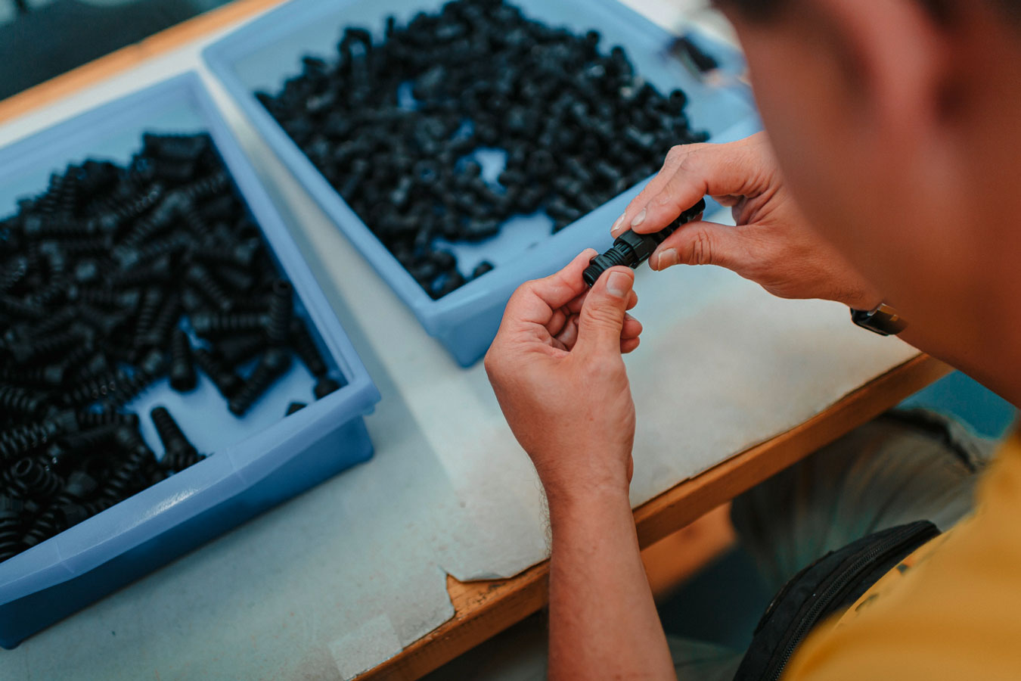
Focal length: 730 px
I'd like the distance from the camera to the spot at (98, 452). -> 56.0 cm
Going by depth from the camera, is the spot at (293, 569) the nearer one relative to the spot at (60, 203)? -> yep
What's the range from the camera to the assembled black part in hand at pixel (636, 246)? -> 48.7 cm
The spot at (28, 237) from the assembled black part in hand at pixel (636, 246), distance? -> 56.6 cm
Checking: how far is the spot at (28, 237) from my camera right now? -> 67.7 cm
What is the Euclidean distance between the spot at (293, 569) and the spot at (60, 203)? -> 43.8 cm
